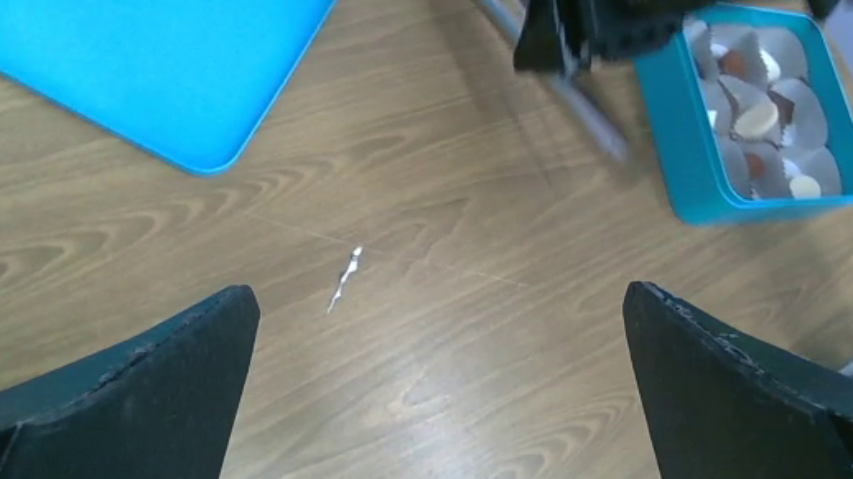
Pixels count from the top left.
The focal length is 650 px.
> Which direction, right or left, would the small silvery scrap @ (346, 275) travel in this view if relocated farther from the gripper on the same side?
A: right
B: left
B: left
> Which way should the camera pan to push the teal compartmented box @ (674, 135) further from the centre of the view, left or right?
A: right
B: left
B: left
